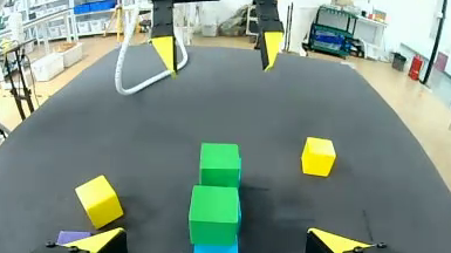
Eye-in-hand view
true width of the green cube @ (213, 207): 0.03 m
Euclidean the green cube @ (213, 207)–the yellow cube @ (96, 195): 0.11 m
the green cube @ (213, 207) depth: 0.15 m
